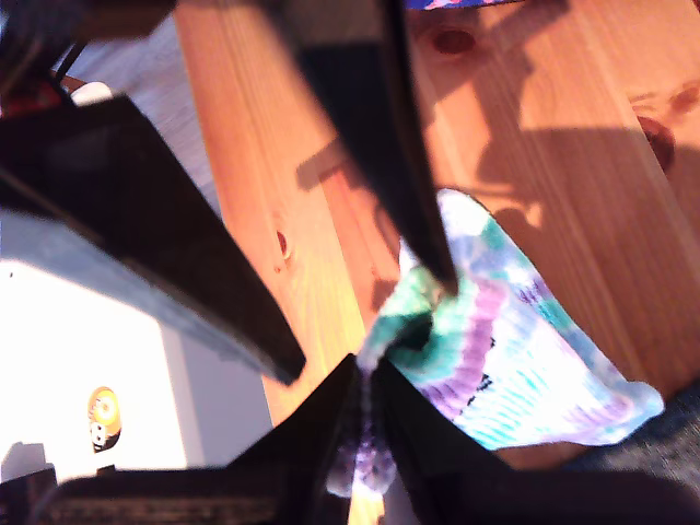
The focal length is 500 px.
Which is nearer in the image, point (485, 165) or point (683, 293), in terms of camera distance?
point (683, 293)

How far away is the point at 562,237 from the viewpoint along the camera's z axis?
0.278 m

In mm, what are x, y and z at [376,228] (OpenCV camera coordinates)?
(13, -23, 326)

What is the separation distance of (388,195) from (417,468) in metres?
0.044

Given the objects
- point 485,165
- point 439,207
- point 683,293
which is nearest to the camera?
point 439,207

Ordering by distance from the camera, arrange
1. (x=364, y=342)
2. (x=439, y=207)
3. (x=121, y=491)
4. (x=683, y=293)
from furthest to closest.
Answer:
(x=683, y=293) > (x=364, y=342) > (x=439, y=207) > (x=121, y=491)

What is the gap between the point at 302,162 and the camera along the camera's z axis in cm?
35.5

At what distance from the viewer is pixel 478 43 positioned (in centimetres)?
31.0

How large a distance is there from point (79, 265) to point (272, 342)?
42 mm

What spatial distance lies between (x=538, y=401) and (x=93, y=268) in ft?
0.372

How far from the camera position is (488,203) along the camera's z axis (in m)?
0.297

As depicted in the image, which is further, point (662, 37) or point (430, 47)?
point (430, 47)

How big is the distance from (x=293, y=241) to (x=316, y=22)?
28.5cm

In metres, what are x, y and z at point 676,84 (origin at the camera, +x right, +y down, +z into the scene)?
(0.168, -0.094, 0.262)

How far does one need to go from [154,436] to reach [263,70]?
28.6 centimetres

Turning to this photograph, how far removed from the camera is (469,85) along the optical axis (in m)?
0.310

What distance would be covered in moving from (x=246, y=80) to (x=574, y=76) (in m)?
0.234

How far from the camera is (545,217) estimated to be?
0.928 ft

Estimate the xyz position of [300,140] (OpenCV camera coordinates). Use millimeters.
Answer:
(-41, -88, 358)

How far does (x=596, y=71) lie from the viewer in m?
0.280

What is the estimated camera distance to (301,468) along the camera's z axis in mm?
77

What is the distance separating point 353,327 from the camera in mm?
325

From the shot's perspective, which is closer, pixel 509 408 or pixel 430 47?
pixel 509 408
